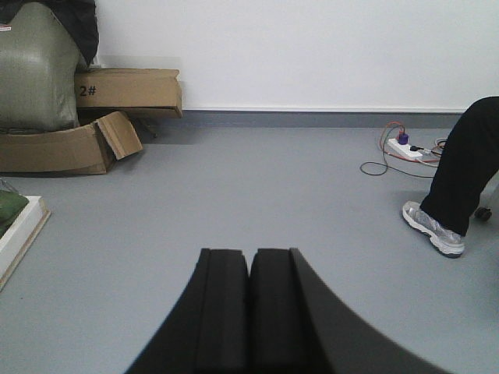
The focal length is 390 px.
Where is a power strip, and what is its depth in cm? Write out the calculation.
Location: (404, 151)
Edges: (387, 141), (421, 158)
Size in the image = √((421 − 387)² + (158 − 141)²) = 38 px
Real size ≈ 20.9 cm
Distance from the camera = focal length × real size / size in the image = 390 × 20.9 / 38 = 214.5 cm
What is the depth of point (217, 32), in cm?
208.4
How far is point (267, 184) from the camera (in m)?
1.853
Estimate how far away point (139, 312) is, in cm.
120.5
